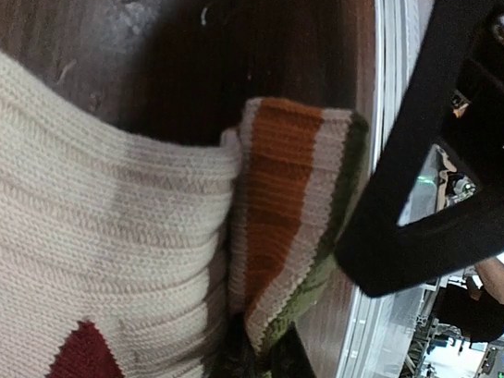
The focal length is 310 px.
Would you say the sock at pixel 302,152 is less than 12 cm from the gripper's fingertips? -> yes
